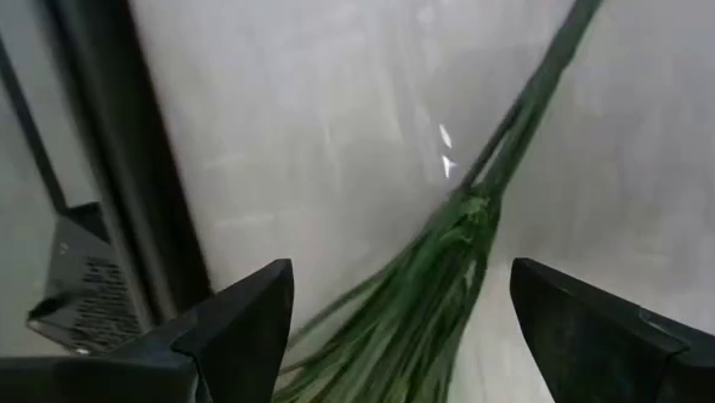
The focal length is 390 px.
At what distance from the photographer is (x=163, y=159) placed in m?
0.139

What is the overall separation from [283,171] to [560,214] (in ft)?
0.268

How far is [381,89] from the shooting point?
110 millimetres

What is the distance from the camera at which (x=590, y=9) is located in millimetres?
90

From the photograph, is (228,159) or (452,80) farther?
(228,159)

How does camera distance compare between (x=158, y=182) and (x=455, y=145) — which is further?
(x=158, y=182)

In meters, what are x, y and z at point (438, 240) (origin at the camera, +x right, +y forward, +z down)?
(0.023, 0.113, 0.011)

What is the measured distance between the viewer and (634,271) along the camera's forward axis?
10.1 cm

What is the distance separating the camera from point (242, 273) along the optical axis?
5.59 inches

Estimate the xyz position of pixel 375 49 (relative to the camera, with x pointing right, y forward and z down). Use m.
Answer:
(0.005, 0.108, -0.041)

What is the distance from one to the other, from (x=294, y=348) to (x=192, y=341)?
0.287 ft

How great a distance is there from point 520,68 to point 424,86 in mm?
24

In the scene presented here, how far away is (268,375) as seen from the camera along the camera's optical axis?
0.288 ft

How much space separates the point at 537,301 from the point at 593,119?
0.047m

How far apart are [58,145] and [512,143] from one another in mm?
171

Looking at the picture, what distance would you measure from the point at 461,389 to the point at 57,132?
0.180 m

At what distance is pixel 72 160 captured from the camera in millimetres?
159

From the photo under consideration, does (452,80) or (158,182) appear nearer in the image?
(452,80)

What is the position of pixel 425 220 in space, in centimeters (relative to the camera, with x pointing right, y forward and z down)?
(2.0, 11.5, 0.6)

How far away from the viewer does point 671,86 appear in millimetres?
89

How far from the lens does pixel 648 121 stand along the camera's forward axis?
92mm
